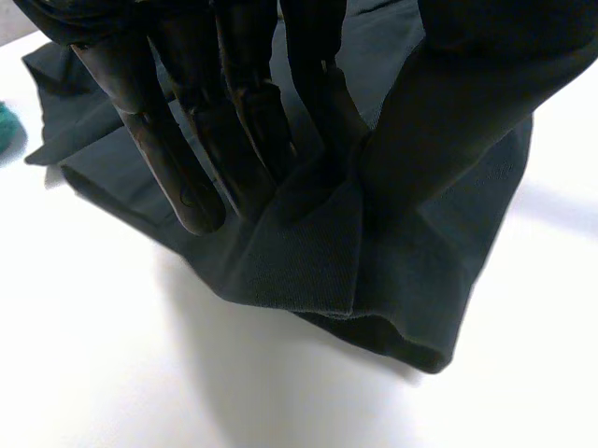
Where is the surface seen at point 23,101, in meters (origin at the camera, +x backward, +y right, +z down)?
(-0.376, -0.286, -0.131)

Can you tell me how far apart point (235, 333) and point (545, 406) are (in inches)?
6.51

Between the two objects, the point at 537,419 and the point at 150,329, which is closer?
the point at 537,419

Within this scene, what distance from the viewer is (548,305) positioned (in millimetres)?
207

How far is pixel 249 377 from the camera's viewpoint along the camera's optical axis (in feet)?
0.66

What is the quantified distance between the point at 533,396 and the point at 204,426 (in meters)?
0.17

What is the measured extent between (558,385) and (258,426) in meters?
0.15

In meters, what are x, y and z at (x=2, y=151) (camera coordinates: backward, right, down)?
(-0.314, -0.257, -0.065)

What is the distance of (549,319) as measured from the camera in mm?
203

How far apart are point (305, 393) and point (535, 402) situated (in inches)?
4.57

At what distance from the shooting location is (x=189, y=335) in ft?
0.71

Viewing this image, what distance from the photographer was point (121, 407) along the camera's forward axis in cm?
19.5

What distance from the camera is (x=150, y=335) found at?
8.53 inches

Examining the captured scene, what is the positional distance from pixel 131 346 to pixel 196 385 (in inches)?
1.88

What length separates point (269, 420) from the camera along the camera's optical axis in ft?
0.62

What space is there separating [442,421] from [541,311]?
8.6 centimetres

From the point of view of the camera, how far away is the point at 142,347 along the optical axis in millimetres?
213

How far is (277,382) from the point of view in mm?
198

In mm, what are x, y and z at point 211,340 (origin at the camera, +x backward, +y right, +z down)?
(-213, -51, 66)
